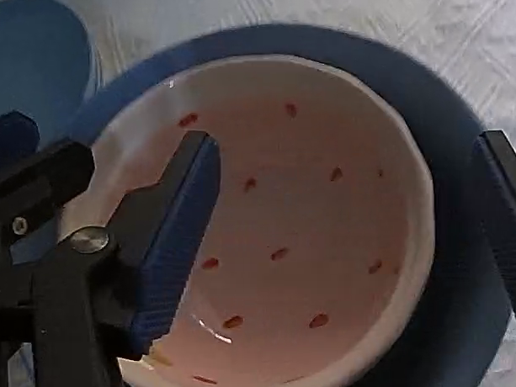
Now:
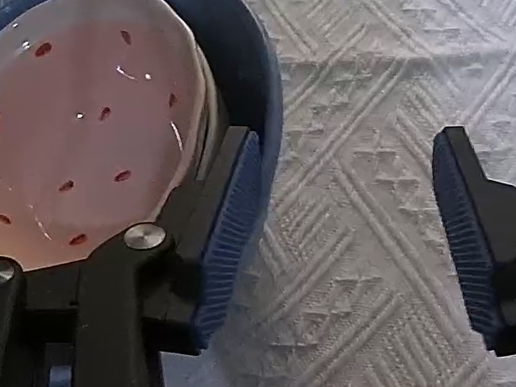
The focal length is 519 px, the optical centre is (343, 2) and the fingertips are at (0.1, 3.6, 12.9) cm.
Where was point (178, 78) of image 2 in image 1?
[359, 156]
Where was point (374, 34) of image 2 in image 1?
[506, 98]
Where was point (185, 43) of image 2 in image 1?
[392, 125]
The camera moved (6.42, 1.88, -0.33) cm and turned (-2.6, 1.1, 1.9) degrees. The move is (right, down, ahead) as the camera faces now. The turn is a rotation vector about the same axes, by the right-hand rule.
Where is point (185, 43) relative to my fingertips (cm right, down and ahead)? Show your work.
In image 1: (392, 125)
Lens distortion: small
With the camera's turn undone = (392, 125) rotated by (2.6, -1.1, -1.9) degrees = (385, 99)
Shift in x = 385 − 185 = 200 px
Pixels from centre = 385 − 343 = 42 px
Depth = (focal length × move right − pixels from centre × move ahead) ÷ shift = (519 × 6.42 − 42 × (-0.33)) ÷ 200 = (3331.98 − (-13.86)) ÷ 200 = 3345.84 ÷ 200 = 16.7 cm
Right of the camera ≈ -5.3 cm
Down from the camera ≈ 1.4 cm
Offset = (right, down, depth) − fingertips = (-5.3, 1.4, 16.7) − (0.1, 3.6, 12.9) = (-5.4, -2.2, 3.8) cm
Between the fingers? no
